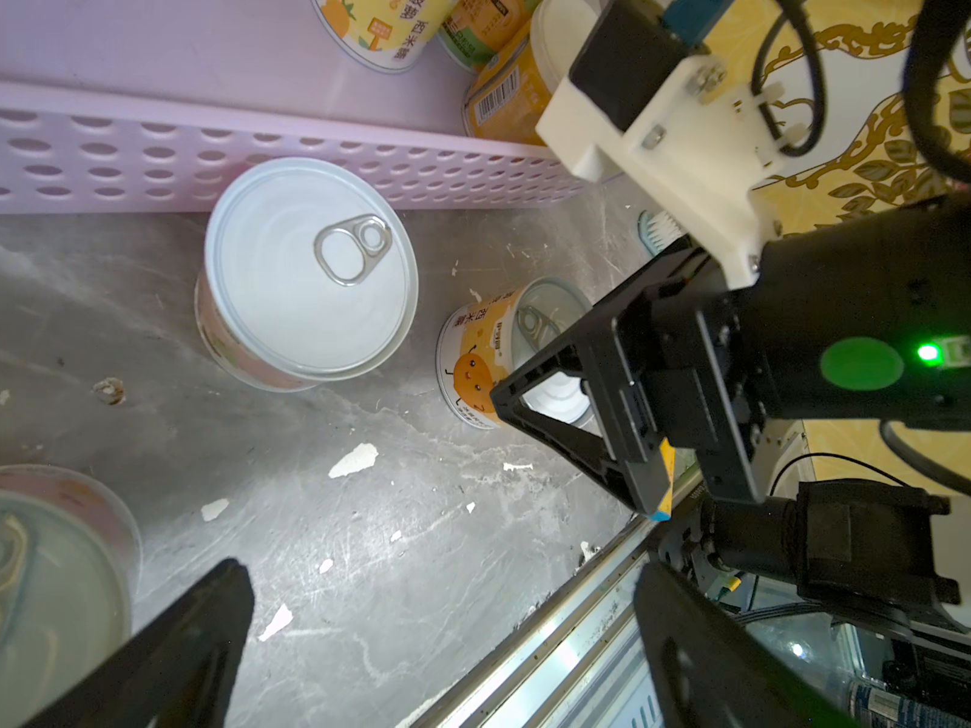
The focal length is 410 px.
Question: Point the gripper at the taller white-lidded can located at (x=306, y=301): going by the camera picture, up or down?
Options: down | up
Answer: up

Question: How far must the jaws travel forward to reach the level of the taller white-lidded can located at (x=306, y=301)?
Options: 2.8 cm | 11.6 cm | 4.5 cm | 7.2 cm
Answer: 7.2 cm

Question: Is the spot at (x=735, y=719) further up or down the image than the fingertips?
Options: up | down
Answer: down

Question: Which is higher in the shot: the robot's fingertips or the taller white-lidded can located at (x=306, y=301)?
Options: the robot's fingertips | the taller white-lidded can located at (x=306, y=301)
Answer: the taller white-lidded can located at (x=306, y=301)

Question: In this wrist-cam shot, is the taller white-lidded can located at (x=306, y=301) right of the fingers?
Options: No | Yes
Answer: No

